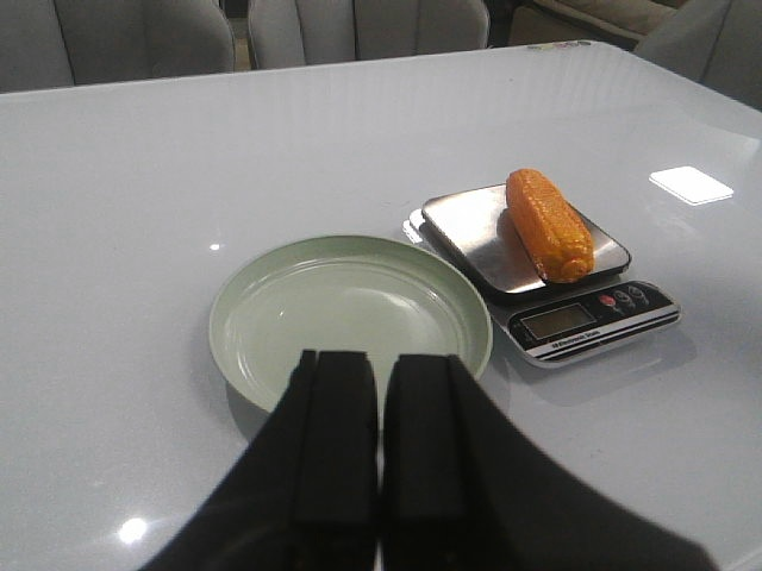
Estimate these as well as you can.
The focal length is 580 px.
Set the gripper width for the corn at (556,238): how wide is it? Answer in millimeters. 43 millimetres
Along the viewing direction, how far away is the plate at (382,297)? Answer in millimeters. 461 millimetres
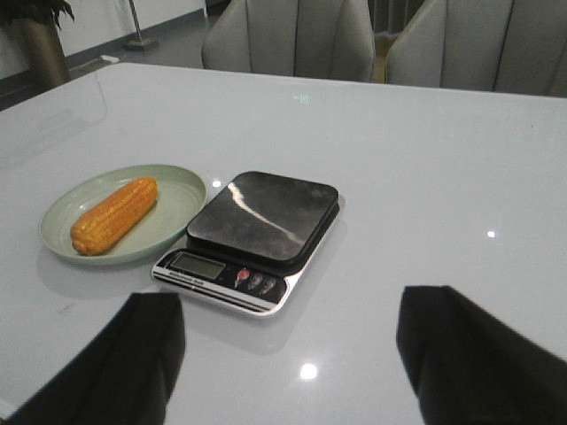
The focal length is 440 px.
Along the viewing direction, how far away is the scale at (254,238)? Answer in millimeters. 449 millimetres
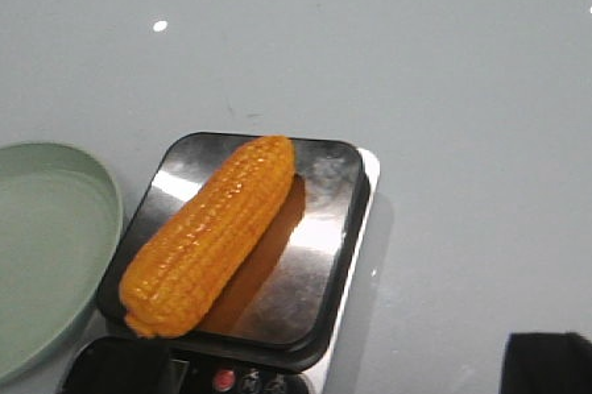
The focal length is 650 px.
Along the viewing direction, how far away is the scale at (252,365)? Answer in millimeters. 347 millimetres
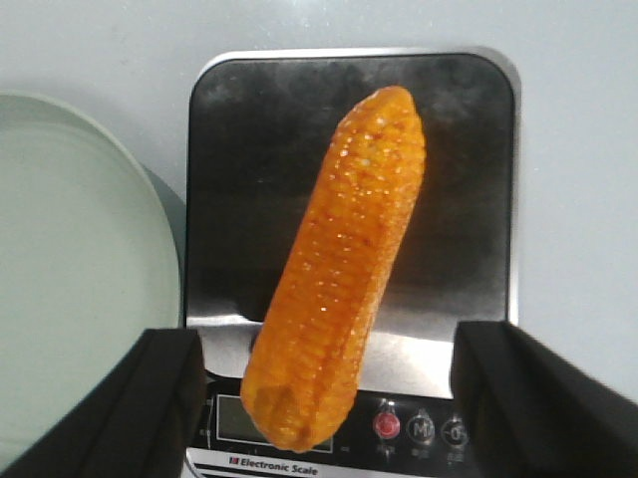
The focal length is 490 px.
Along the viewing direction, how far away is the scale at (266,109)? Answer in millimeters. 213 millimetres
